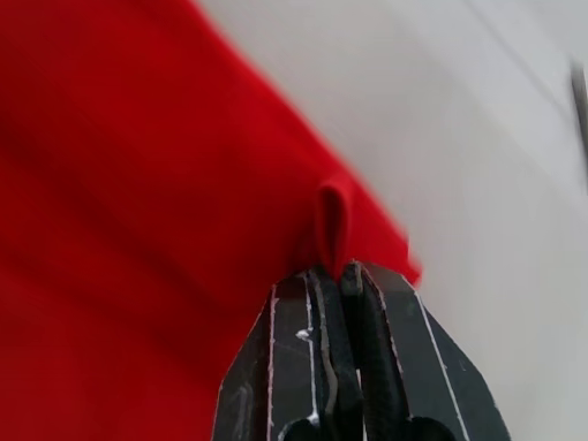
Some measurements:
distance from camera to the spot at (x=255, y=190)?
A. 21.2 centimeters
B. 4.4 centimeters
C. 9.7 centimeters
C
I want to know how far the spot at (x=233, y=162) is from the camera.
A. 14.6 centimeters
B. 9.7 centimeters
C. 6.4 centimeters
B
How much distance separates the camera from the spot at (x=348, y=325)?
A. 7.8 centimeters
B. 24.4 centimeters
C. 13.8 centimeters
A
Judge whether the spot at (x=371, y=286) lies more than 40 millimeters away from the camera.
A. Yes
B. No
A
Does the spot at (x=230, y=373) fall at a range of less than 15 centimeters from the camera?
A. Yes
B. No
A
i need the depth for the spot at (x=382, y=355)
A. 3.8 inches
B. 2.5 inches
B
